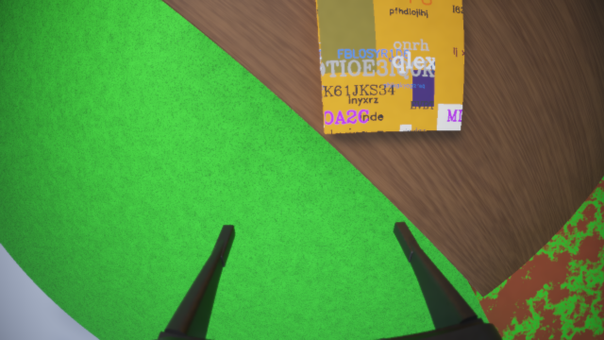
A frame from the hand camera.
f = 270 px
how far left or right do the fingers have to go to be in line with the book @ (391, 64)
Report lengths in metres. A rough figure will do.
0.07 metres right
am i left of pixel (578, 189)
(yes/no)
yes
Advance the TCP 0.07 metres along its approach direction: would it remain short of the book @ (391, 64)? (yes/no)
yes
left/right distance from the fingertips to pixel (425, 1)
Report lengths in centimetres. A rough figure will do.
10 centimetres right
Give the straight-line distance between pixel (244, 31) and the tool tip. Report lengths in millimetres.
~182 millimetres
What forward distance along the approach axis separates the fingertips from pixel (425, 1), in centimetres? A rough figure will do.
~8 centimetres
